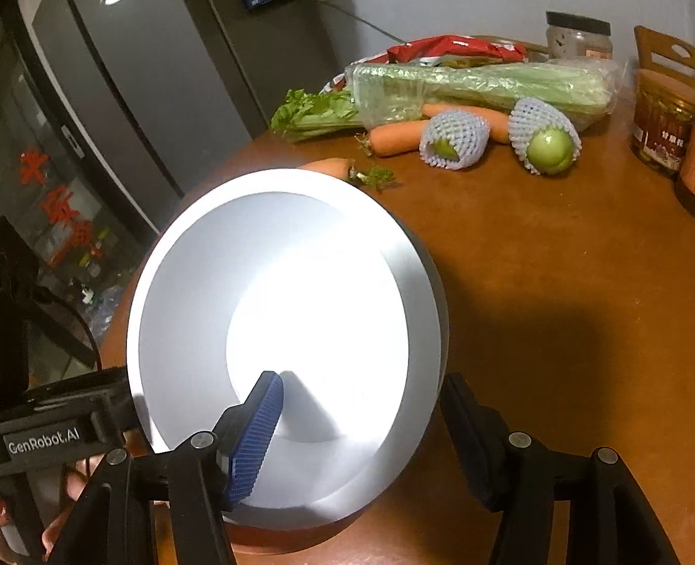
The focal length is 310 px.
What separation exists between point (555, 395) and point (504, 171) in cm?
19.5

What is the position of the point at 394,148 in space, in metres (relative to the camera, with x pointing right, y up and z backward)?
(0.044, 0.130, -0.284)

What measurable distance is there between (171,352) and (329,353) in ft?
0.209

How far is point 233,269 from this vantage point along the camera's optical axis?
0.388ft

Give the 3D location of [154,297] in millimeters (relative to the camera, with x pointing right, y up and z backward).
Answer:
(-72, -5, -101)

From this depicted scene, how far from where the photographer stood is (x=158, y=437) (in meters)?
0.088

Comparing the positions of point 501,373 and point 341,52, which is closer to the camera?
point 501,373

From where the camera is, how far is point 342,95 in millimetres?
311

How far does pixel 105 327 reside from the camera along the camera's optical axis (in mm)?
1028

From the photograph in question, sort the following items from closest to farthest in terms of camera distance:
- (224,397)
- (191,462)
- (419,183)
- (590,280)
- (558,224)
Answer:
(191,462) → (224,397) → (590,280) → (558,224) → (419,183)

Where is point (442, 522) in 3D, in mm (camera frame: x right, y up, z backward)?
(41, -106, -104)

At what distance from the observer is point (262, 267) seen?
0.401ft

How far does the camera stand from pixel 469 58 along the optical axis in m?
0.271

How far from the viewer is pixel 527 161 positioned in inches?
8.58

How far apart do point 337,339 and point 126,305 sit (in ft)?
0.989

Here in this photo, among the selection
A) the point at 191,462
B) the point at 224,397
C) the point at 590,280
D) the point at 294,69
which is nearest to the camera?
the point at 191,462

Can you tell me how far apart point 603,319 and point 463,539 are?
138mm

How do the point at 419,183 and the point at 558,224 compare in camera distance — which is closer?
the point at 558,224

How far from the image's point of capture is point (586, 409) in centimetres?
11.1

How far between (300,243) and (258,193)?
2.7 cm

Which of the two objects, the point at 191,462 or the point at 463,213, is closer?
the point at 191,462

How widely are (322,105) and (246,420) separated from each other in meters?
0.345

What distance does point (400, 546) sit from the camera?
0.335ft
